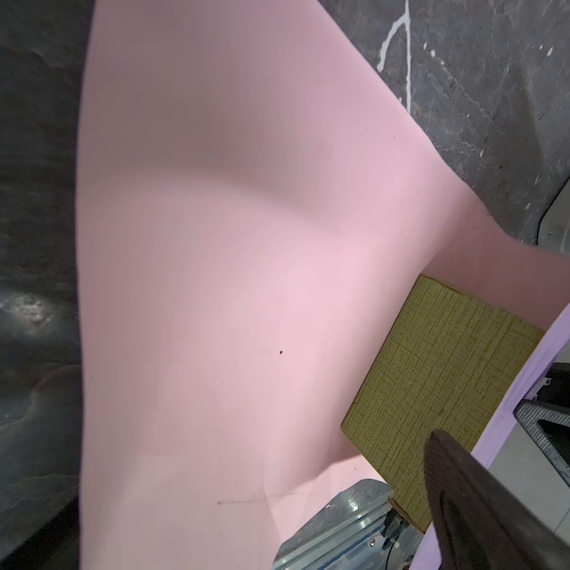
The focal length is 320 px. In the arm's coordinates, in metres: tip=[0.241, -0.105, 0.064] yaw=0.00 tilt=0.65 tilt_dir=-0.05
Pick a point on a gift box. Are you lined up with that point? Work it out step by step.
Gift box: at (445, 380)
Where the gripper would land if it went straight down: (210, 346)
Gap right in the image ≈ 0.126 m
Gap up in the image ≈ -0.060 m
Image right, in the arm's axes = (cos(yaw), sin(yaw)) = (cos(0.00), sin(0.00)) = (1.000, 0.000)
Image up, in the arm's axes = (-sin(yaw), cos(yaw)) = (0.000, 1.000)
Move = gap right * image right + gap up * image up = 0.126 * (1.000, 0.000) + (-0.060) * (0.000, 1.000) = (0.126, -0.060) m
New position = tip + move = (0.241, -0.105) + (0.126, -0.060) = (0.367, -0.165) m
Length of the move = sqrt(0.126^2 + (-0.060)^2) = 0.140 m
Lined up (within 0.02 m)? 0.140 >= 0.02, so no
